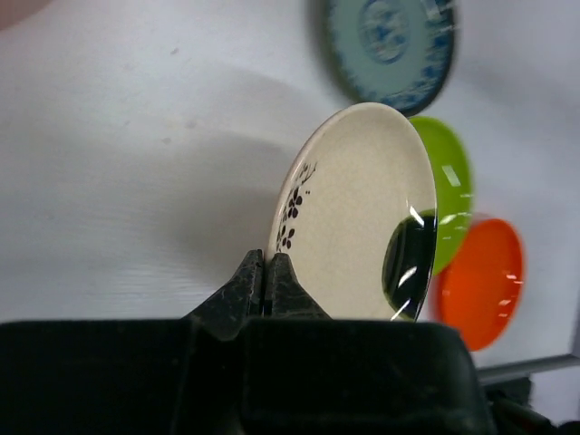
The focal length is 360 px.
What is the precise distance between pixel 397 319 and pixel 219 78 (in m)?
0.198

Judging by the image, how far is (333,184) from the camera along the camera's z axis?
17.5 cm

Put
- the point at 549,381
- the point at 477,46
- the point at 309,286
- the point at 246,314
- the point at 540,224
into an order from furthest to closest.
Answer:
1. the point at 549,381
2. the point at 540,224
3. the point at 477,46
4. the point at 309,286
5. the point at 246,314

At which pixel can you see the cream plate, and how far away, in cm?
(362,218), 19.7 cm

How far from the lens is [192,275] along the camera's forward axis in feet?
0.806

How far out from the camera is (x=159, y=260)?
0.234 meters

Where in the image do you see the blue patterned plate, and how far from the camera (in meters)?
(390, 41), 0.312 meters

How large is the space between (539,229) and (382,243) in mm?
407

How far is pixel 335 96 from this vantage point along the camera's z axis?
294mm

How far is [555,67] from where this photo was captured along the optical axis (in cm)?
46.8

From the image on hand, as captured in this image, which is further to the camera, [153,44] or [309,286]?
[153,44]

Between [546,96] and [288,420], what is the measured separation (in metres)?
0.585

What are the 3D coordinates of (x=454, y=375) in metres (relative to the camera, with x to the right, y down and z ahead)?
(0.015, 0.014, 0.031)

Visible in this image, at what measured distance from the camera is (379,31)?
306 mm

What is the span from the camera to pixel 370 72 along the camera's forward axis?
30.5cm

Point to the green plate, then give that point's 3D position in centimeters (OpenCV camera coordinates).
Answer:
[455, 194], at (17.4, -2.7, 35.8)

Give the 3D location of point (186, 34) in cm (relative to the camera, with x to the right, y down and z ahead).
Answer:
(-6.3, -12.1, 23.0)

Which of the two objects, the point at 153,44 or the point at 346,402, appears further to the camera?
the point at 153,44

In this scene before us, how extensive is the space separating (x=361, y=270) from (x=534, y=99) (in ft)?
1.366

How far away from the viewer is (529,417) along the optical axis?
0.403 metres
